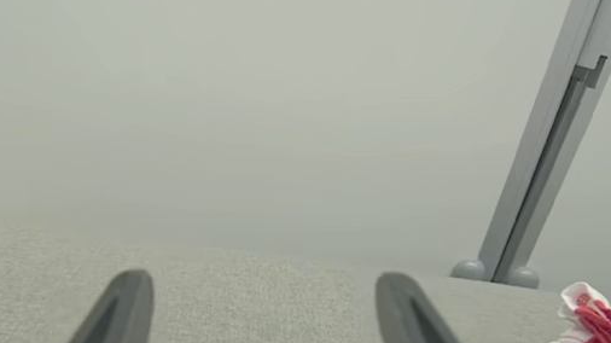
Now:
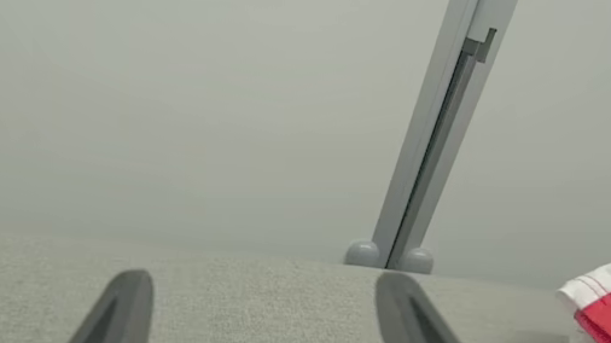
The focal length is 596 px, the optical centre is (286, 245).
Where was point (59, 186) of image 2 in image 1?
[192, 203]
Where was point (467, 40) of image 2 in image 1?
[577, 67]
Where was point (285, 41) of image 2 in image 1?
[402, 72]
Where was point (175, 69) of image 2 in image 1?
[301, 99]
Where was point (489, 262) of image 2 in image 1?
[595, 281]
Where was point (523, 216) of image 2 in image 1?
out of view
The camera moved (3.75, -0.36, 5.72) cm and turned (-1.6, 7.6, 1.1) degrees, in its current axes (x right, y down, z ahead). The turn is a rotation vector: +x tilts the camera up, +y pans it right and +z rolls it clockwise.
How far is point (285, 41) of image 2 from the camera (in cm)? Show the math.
In image 1: (402, 72)
Lens distortion: small
Corrected for the turn = (402, 72) rotated by (1.6, -7.6, -1.1) degrees = (319, 55)
Disparity in x = 319 − 285 = 34 px
Pixels from centre = 319 − 286 = 33 px
Depth = (focal length × move right − pixels from centre × move ahead) ÷ disparity = (596 × 3.75 − 33 × 5.72) ÷ 34 = (2235 − 188.76) ÷ 34 = 2046.24 ÷ 34 = 60.2 cm
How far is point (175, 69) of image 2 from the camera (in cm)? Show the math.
In image 1: (301, 99)
Lens distortion: small
Corrected for the turn = (301, 99) rotated by (1.6, -7.6, -1.1) degrees = (218, 81)
Disparity in x = 218 − 175 = 43 px
Pixels from centre = 218 − 286 = -68 px
Depth = (focal length × move right − pixels from centre × move ahead) ÷ disparity = (596 × 3.75 − (-68) × 5.72) ÷ 43 = (2235 − (-388.96)) ÷ 43 = 2623.96 ÷ 43 = 61.0 cm
